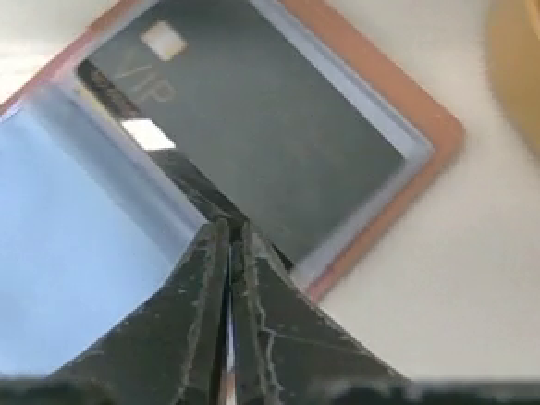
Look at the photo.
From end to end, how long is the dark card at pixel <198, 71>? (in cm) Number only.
8.6
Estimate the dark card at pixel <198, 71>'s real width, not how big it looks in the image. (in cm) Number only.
5.1
